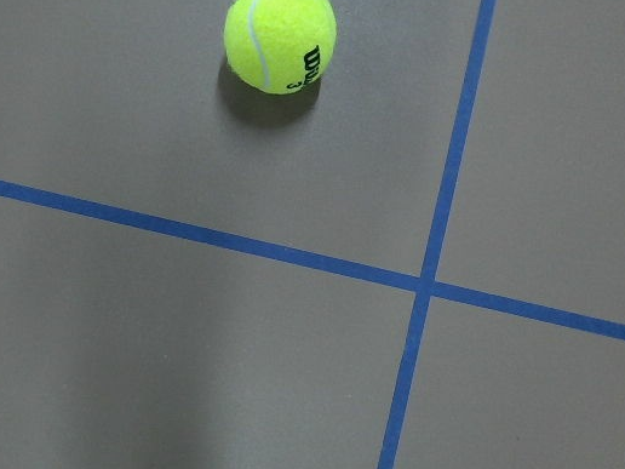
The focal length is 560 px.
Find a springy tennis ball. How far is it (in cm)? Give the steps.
Location: (281, 32)
Edge pixels: (229, 8), (331, 59)
Size in the image = sqrt((331 - 229)^2 + (59 - 8)^2) = 114 px
Actual size ≈ 6.7 cm
Distance from the camera = focal length * actual size / size in the image = 560 * 6.7 / 114 = 32.9 cm
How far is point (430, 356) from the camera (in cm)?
37.1
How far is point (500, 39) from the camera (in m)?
0.380
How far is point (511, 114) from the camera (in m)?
0.378
